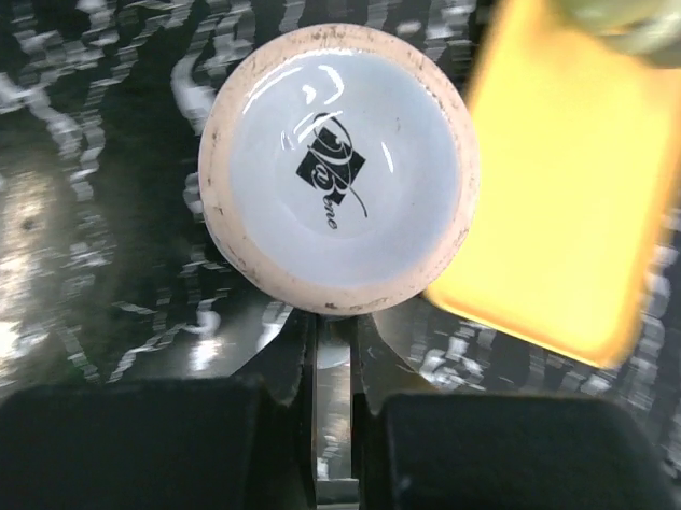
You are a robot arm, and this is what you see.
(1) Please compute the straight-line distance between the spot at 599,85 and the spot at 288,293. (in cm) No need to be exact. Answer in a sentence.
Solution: I'd say 31 cm.
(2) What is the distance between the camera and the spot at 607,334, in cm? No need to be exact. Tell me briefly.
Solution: Approximately 33 cm.
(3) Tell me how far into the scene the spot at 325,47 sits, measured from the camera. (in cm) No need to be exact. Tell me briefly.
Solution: 9 cm, roughly.
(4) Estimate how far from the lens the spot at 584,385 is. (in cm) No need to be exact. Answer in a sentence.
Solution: The camera is 33 cm from the spot at 584,385.
